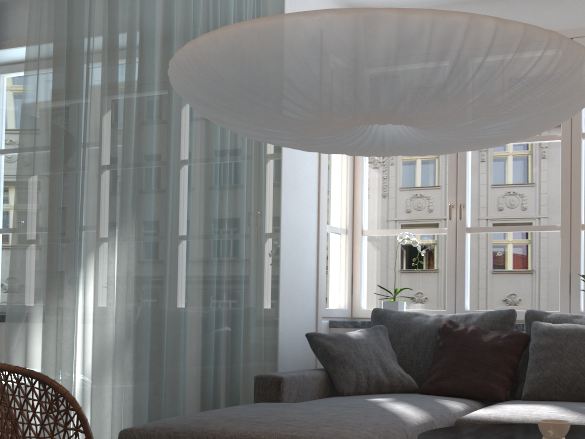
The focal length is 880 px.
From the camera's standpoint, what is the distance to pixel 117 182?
11.9 ft

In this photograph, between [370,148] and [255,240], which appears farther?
[255,240]

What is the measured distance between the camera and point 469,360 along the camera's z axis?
433 cm

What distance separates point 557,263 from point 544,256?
106 cm

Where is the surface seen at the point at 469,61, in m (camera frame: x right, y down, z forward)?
(0.49, -0.44, 2.46)

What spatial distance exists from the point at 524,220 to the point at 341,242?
40.7 m

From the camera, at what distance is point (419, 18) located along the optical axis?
237 cm

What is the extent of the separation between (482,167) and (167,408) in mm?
61118

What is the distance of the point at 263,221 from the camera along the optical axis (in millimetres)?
4654

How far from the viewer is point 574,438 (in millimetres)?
2527

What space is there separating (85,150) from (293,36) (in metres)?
1.30

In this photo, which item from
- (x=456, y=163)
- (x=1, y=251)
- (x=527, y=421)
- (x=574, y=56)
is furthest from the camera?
(x=456, y=163)

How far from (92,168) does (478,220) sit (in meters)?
61.1

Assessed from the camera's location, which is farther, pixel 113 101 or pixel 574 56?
pixel 113 101

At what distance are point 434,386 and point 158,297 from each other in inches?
57.7

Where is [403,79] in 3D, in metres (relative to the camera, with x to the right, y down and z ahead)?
(0.31, -0.39, 2.51)

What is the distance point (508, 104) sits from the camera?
2.69 m

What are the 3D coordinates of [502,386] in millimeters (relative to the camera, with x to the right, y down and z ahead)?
(1023, 813, 4203)

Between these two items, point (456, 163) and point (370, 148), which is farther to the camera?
point (456, 163)

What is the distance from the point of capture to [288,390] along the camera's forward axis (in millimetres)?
4065

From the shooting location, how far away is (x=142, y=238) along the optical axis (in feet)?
12.3

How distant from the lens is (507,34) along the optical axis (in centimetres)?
242

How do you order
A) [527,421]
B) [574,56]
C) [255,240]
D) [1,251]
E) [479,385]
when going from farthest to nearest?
[255,240] → [479,385] → [527,421] → [1,251] → [574,56]
